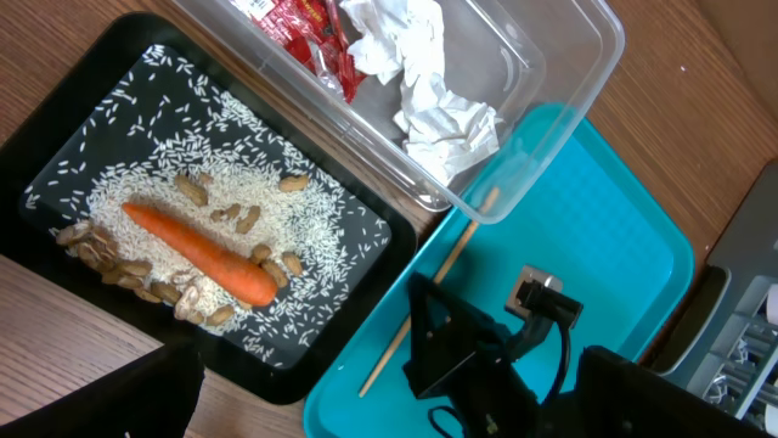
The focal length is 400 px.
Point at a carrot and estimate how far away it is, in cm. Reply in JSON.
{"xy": [238, 275], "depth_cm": 30.7}
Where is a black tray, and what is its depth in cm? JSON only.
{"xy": [139, 31], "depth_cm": 28.1}
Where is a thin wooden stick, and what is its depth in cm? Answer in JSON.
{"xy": [490, 200], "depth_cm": 31.1}
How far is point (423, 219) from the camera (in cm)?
37.7
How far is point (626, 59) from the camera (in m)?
0.422
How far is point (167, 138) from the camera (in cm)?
30.4
